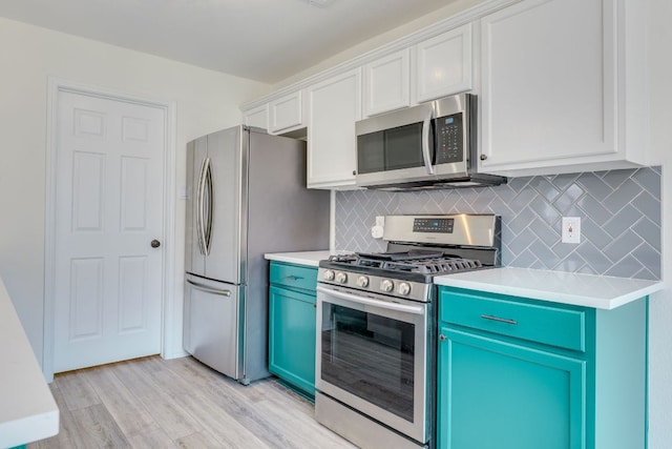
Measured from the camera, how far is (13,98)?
281cm

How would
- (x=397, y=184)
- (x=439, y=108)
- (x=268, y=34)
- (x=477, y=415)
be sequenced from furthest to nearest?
(x=268, y=34), (x=397, y=184), (x=439, y=108), (x=477, y=415)

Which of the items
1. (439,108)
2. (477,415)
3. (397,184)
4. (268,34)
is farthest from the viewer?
(268,34)

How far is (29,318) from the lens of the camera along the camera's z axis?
2.88 meters

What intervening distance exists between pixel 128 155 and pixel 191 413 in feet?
6.57

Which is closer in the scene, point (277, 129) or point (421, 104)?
point (421, 104)

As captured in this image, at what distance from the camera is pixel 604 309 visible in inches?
55.7

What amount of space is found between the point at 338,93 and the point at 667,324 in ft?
6.94

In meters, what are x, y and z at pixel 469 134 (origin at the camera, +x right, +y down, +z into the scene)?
(0.64, -0.43, 2.03)

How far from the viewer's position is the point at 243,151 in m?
2.88

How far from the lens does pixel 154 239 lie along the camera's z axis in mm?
3451

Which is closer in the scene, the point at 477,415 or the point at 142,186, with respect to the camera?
the point at 477,415

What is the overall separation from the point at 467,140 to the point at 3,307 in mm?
1886

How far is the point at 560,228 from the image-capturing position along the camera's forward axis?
2.02 metres

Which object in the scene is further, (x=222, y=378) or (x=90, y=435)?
(x=222, y=378)

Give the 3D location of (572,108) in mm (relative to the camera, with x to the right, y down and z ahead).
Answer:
(947, -462, 1703)

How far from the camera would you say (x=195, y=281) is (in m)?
3.33

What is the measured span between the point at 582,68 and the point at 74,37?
322 centimetres

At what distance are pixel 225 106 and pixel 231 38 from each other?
830mm

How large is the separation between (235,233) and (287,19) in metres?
1.44

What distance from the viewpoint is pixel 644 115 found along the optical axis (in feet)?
5.71

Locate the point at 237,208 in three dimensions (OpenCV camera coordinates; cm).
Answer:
(-67, -11, 289)

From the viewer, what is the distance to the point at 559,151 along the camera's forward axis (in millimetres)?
1746
